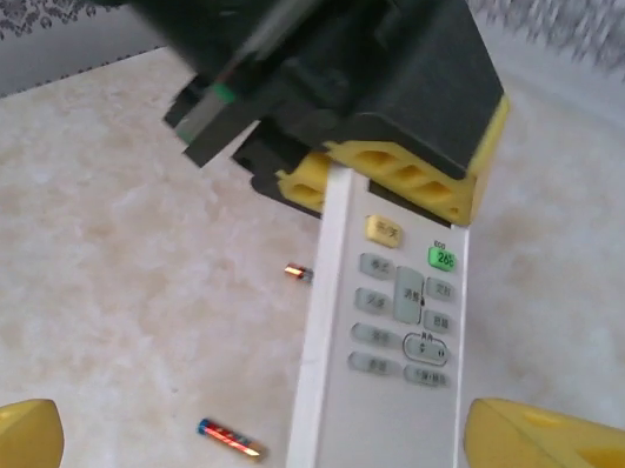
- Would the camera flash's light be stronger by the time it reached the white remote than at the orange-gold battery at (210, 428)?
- yes
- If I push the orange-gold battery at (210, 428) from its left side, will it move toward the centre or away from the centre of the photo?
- toward the centre
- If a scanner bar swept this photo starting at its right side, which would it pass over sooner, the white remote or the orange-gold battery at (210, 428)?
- the white remote
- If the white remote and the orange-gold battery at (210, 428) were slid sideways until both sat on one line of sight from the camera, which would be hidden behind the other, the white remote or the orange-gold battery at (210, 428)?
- the orange-gold battery
